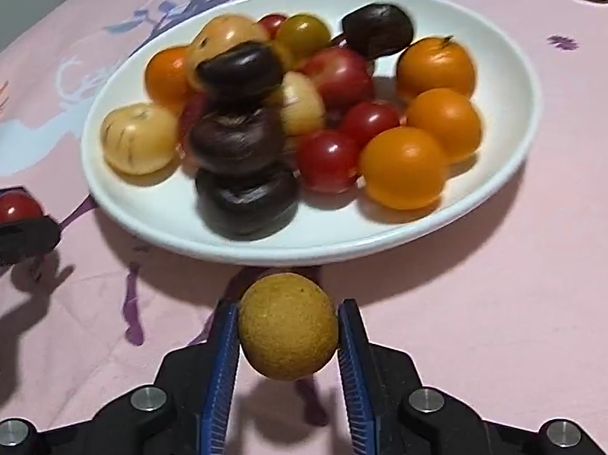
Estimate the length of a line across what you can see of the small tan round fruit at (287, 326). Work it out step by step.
Real span ≈ 2.8 cm
Endpoints: (283, 272), (292, 381)
Apparent span = √((292 - 283)² + (381 - 272)²) = 109 px
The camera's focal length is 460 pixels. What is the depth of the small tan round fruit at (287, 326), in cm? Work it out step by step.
Distance from the camera = focal length · real span / apparent span = 460 · 2.8 / 109 = 11.8 cm
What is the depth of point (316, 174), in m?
0.204
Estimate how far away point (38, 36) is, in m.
0.445
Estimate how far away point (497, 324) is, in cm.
16.3
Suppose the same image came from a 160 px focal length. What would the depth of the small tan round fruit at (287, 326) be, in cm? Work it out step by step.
Distance from the camera = focal length · real span / apparent span = 160 · 2.8 / 109 = 4.1 cm
